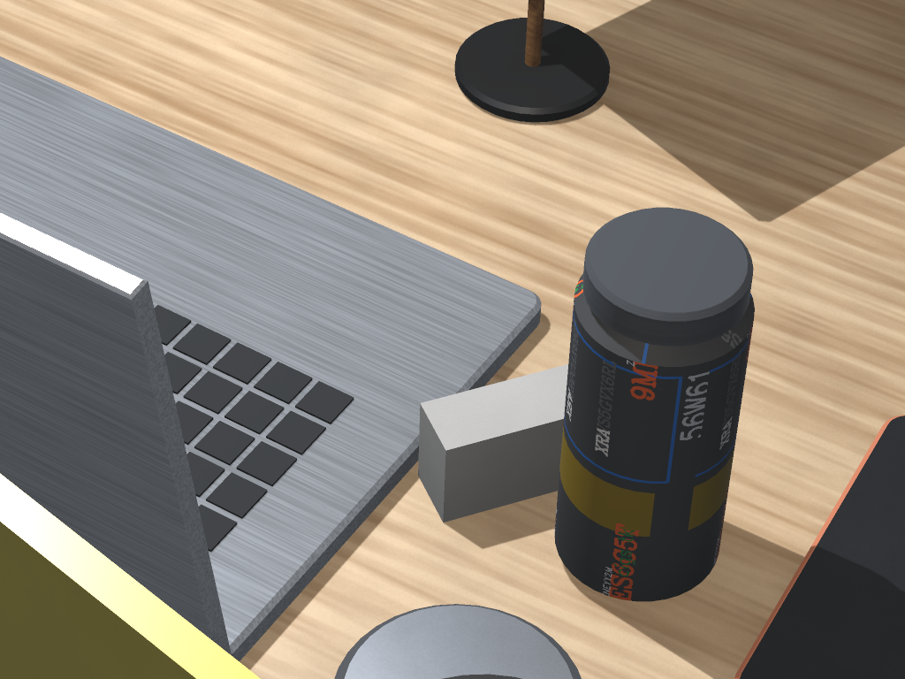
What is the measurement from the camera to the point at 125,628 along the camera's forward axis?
0.641 metres

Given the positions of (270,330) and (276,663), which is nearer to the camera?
(276,663)

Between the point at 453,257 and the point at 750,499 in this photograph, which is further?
the point at 453,257

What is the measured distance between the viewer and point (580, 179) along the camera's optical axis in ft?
3.620

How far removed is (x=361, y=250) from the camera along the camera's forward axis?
1.049m

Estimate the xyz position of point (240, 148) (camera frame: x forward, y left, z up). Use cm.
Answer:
(111.2, 9.0, 8.1)

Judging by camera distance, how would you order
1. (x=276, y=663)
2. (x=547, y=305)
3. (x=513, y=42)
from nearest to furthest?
(x=276, y=663) < (x=547, y=305) < (x=513, y=42)

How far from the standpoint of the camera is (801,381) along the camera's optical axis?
1020 mm

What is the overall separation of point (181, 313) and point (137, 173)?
0.087 meters

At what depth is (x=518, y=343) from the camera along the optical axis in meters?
1.024

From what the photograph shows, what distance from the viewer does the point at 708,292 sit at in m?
0.844

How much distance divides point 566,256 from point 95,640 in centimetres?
44.6

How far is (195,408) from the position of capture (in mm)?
983

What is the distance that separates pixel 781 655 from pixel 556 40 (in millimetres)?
354

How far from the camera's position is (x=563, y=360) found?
102.5cm

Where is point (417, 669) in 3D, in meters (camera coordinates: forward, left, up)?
(0.867, 0.012, -0.109)

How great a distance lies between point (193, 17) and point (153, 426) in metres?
0.424
